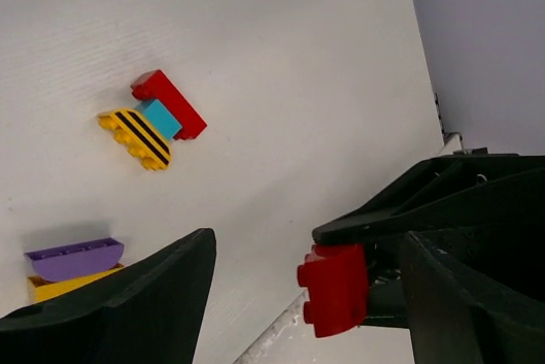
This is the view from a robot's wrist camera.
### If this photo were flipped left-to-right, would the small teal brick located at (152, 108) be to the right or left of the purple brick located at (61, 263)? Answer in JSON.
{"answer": "left"}

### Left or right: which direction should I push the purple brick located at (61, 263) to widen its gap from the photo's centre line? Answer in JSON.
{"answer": "left"}

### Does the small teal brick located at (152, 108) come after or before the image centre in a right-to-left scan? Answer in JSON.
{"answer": "after"}

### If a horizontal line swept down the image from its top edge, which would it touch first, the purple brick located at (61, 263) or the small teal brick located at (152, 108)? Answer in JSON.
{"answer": "the small teal brick"}

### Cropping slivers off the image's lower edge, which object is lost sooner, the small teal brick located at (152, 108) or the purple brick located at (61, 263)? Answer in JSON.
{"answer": "the purple brick"}

